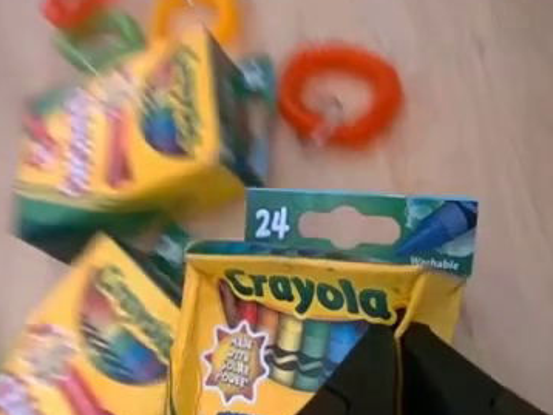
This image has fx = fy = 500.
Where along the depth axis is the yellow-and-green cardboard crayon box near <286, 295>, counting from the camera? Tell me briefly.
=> It's roughly 11.7 centimeters from the lens.
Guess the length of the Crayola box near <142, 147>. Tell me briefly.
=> I'd put the Crayola box near <142, 147> at 12.4 centimeters.
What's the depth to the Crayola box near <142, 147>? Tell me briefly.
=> The Crayola box near <142, 147> sits about 21.0 centimeters away.
